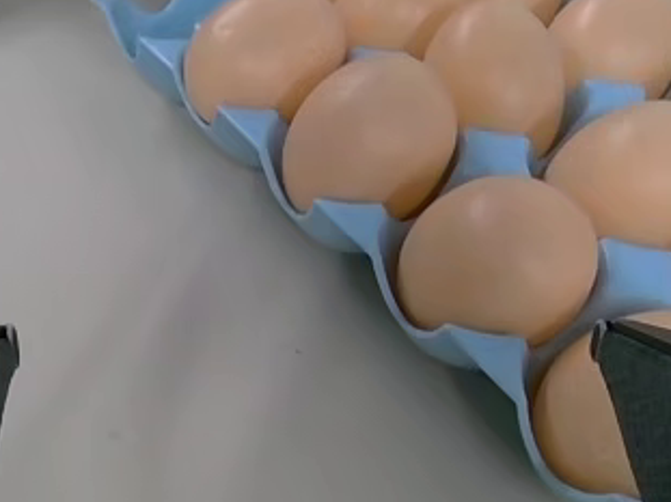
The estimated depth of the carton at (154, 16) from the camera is 283 mm.
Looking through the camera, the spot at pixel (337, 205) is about 211 mm away.
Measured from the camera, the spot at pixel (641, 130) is 214 mm away.
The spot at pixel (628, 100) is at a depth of 248 mm.
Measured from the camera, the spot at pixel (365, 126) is 214 mm away.
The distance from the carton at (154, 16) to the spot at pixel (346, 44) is 70 mm.
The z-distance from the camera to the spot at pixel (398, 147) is 214 mm.
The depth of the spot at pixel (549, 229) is 190 mm.
